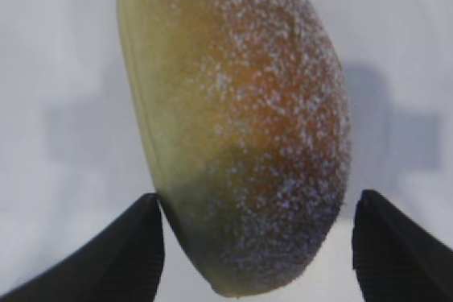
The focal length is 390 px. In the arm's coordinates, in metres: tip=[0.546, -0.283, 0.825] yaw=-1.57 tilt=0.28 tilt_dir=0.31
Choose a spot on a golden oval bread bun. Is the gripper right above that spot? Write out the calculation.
Golden oval bread bun: pixel (236, 78)
Spot straight below the gripper: (254, 202)
Offset right in the image ≈ -0.003 m
Offset up in the image ≈ 0.039 m
Image right, in the arm's axes = (cos(yaw), sin(yaw)) = (cos(-1.57), sin(-1.57)) = (0.001, -1.000)
Image up, in the arm's axes = (-sin(yaw), cos(yaw)) = (1.000, 0.001)
Move = offset right × image right + offset up × image up = -0.003 × (0.001, -1.000) + 0.039 × (1.000, 0.001) = (0.039, 0.003) m
Goal = tip + move = (0.546, -0.283) + (0.039, 0.003) = (0.585, -0.280) m
Length of the move = √(0.039² + 0.003²) = 0.039 m
Lined up (within 0.02 m)? 0.039 ≥ 0.02, so no
